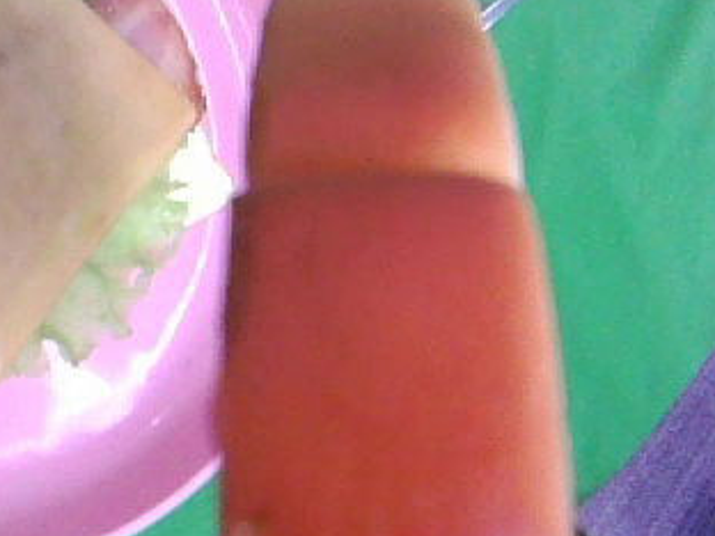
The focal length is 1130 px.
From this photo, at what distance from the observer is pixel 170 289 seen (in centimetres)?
31.5

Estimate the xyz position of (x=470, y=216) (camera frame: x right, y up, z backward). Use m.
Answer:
(0.007, 0.003, -0.068)

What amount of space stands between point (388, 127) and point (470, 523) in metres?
0.025

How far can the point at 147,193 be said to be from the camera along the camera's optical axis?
0.943ft

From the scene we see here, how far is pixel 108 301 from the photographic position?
0.286 metres

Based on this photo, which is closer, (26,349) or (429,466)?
(429,466)

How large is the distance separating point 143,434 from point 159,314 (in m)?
0.033

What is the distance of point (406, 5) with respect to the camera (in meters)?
0.081

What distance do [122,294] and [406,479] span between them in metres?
0.236

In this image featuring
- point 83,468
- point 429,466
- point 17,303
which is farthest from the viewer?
point 83,468

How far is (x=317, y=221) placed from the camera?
0.218 ft

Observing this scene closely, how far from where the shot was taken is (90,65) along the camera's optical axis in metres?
0.272

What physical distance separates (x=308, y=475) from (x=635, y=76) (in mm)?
459

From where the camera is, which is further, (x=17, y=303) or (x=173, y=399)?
(x=173, y=399)

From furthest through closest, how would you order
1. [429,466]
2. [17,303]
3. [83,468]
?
[83,468], [17,303], [429,466]

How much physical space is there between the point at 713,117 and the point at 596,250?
0.381ft

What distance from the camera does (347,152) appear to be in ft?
0.231

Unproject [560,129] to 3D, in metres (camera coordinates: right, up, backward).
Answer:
(0.082, 0.056, -0.456)

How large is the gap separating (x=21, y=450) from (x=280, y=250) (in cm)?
24.0

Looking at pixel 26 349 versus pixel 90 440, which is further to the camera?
pixel 90 440

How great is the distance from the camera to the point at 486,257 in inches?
2.61

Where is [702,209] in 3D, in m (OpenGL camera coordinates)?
(0.164, 0.028, -0.535)

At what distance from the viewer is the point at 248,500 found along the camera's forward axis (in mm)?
63
